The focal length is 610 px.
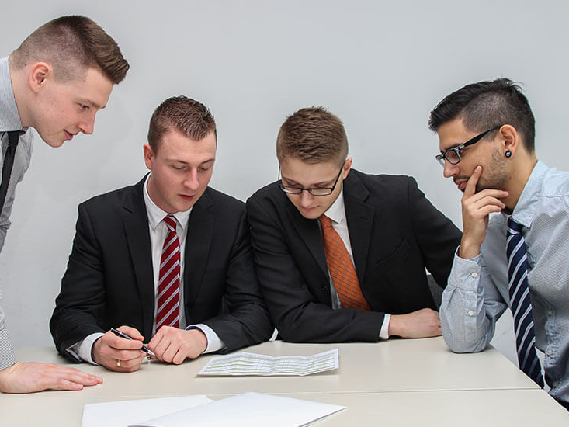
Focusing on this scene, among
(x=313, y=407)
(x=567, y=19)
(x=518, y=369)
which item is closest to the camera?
(x=313, y=407)

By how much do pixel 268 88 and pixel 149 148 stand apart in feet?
3.14

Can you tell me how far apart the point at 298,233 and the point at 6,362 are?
42.6 inches

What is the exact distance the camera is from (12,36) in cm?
295

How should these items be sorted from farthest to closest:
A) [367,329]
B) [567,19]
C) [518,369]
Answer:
1. [567,19]
2. [367,329]
3. [518,369]

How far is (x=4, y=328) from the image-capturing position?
1442 mm

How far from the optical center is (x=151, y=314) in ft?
7.25

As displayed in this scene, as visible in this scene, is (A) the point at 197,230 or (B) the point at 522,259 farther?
(A) the point at 197,230

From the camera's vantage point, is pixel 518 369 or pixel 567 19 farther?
pixel 567 19

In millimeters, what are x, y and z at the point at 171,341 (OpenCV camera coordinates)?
(-328, 372, 1774)

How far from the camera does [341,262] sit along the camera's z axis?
2.21 m

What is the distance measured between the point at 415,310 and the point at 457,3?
1.55 m

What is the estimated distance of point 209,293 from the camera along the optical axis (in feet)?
7.34

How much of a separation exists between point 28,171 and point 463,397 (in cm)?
237

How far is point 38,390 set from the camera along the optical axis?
4.83 feet

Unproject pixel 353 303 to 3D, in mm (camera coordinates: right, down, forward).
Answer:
(253, 332, 2271)

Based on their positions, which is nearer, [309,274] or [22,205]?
[309,274]

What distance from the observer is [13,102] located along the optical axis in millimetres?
1585

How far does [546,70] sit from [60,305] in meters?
2.42

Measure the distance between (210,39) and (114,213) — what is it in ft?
3.81

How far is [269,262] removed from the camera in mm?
2205

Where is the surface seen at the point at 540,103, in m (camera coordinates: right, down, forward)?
(1.22, -0.52, 3.00)

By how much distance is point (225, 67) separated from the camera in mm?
2970
